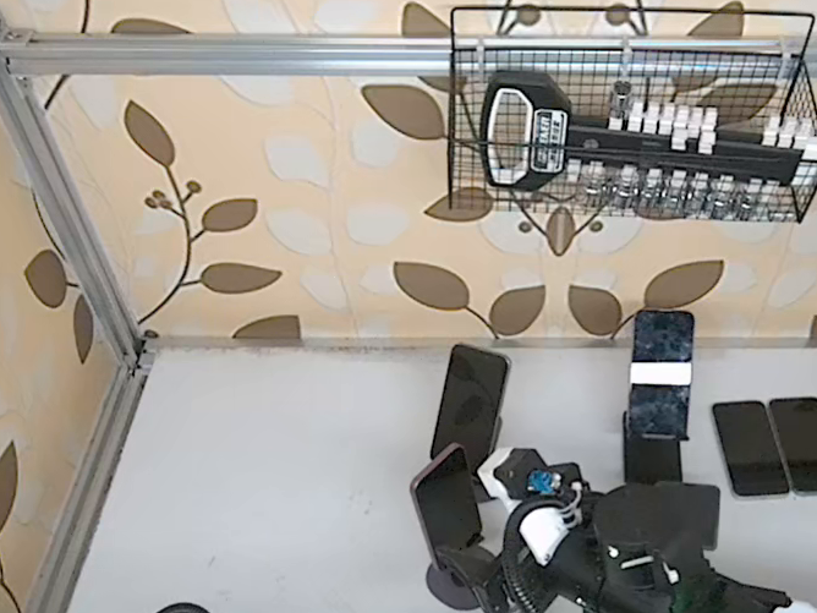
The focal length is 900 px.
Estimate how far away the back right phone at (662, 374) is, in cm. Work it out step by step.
Actual span ≈ 15.4 cm
Edges: (658, 441), (666, 308)
Apparent span = sqrt((666 - 658)^2 + (441 - 308)^2) = 133 px
Distance = focal length * actual span / apparent span = 900 * 15.4 / 133 = 104.2 cm
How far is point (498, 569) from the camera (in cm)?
70.4
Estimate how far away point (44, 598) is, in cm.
104.3
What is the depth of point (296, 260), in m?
1.163
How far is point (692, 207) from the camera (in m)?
0.907
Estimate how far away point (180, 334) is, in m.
1.270
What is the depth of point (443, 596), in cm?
98.8
